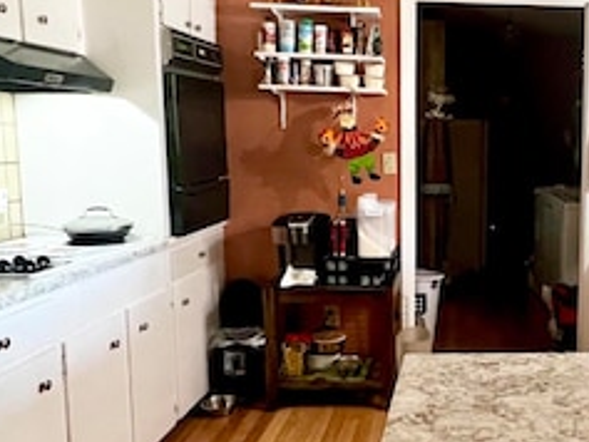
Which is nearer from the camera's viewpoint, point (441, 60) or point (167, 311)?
point (167, 311)

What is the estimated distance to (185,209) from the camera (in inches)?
109

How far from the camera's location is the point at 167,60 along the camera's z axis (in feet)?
8.57

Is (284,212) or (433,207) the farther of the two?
(433,207)

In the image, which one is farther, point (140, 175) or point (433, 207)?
point (433, 207)

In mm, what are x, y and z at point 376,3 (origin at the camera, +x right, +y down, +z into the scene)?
(422, -1124, 2893)

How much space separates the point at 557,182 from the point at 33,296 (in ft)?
13.7

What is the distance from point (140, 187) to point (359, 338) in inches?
48.6

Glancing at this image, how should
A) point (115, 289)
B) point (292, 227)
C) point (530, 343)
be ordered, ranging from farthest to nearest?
point (530, 343)
point (292, 227)
point (115, 289)

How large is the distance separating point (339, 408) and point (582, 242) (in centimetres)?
147

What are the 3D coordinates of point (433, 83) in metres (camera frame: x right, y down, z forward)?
(1.13, -1.12, 4.53)

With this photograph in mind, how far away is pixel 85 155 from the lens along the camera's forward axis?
2707mm

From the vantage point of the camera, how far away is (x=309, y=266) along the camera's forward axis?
2.98m

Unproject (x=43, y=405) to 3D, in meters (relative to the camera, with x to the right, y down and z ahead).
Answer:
(-0.65, 0.50, 2.07)

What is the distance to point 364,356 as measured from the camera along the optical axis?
2992 millimetres

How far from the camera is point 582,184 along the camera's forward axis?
2787 millimetres

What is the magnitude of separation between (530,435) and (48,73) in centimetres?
199

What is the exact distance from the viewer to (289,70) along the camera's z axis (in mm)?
2954

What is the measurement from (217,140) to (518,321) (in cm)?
234

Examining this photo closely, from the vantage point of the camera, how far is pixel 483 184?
4.73m

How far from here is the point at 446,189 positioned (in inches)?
181

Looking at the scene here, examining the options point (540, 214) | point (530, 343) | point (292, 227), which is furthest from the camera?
point (540, 214)

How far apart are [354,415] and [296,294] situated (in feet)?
2.06
